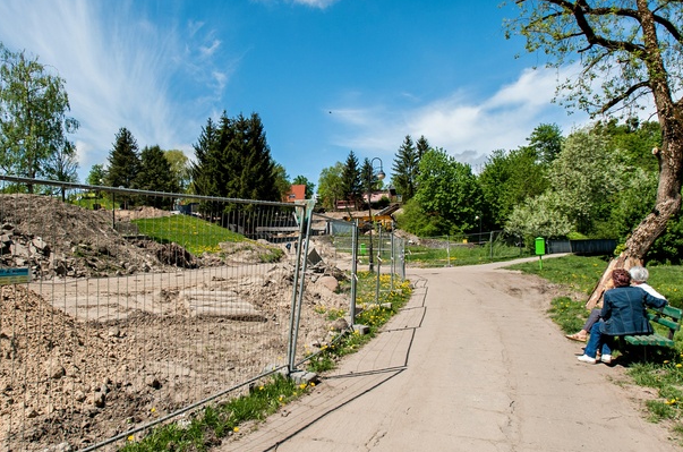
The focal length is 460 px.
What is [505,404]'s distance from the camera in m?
5.08

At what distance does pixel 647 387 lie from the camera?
5744 mm

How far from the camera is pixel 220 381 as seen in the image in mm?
5269

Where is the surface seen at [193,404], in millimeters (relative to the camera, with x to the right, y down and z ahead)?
(-1431, 1717, 4308)

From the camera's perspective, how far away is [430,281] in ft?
60.6

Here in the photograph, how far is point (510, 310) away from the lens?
1163 centimetres

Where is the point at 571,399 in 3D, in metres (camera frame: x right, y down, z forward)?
(2.54, 1.93, 5.34)

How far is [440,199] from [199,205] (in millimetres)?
44038

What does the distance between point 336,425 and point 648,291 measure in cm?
493

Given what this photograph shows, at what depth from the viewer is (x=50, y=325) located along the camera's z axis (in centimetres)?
519

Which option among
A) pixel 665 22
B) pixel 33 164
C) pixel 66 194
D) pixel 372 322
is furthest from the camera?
pixel 33 164

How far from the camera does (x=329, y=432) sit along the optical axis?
4274 millimetres

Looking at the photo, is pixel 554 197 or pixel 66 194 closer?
pixel 66 194

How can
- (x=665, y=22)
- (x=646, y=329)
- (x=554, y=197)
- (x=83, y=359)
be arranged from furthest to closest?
(x=554, y=197)
(x=665, y=22)
(x=646, y=329)
(x=83, y=359)

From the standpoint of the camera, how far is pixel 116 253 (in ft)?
46.2

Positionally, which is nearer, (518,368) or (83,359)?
(83,359)

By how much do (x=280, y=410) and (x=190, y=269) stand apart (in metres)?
2.29

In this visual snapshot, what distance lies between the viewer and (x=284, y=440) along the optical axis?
408cm

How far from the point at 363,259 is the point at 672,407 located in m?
14.7

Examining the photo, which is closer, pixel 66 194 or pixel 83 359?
pixel 66 194

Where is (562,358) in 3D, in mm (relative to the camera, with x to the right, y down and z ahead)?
(3274, 1983, 7157)

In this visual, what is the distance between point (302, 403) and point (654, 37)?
1074cm

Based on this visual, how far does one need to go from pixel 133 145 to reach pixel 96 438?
6042cm
